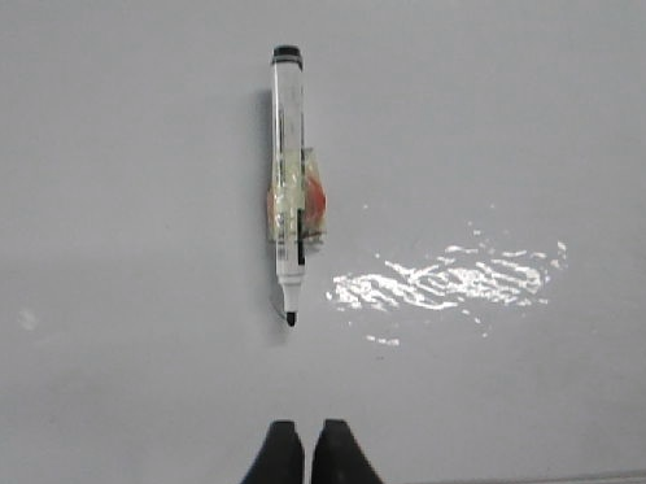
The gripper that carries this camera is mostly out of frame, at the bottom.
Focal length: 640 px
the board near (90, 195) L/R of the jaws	Left.
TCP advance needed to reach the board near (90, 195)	227 mm.
